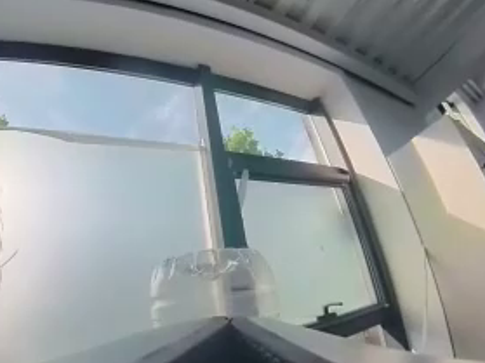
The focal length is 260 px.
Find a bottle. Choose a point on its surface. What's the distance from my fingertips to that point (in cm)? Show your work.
Where the fingertips would meet: pixel (244, 312), depth ≈ 11.0 cm
Bottle: pixel (212, 278), depth ≈ 40.9 cm
Ahead = object depth - fingertip depth = 40.9 - 11.0 = 29.9 cm
Right of the fingertips ≈ -2.9 cm
Down from the fingertips ≈ 8.7 cm
Distance = sqrt(ahead^2 + right^2 + down^2) = sqrt(29.9^2 + (-2.9)^2 + 8.7^2) = 31.3 cm
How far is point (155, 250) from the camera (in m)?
0.969
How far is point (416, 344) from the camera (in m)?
1.066
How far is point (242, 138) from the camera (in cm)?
145.8
